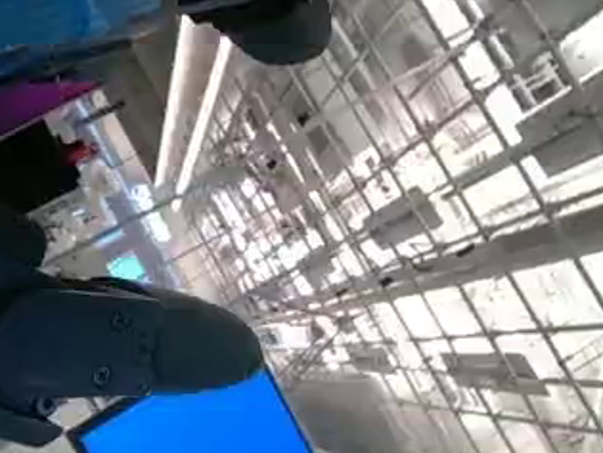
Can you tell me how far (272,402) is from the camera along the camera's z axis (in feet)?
3.885

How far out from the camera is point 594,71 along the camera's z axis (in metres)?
3.154

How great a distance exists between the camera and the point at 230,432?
114.9 centimetres

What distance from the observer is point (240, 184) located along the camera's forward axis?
5.642m

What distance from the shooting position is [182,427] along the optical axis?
44.01 inches

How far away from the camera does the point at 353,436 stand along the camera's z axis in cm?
550.4

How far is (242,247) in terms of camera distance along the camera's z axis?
5.610 metres

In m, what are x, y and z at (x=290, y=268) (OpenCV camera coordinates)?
(-0.099, 0.312, 5.644)

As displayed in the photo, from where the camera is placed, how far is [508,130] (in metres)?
3.736

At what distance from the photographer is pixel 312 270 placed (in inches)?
223.80
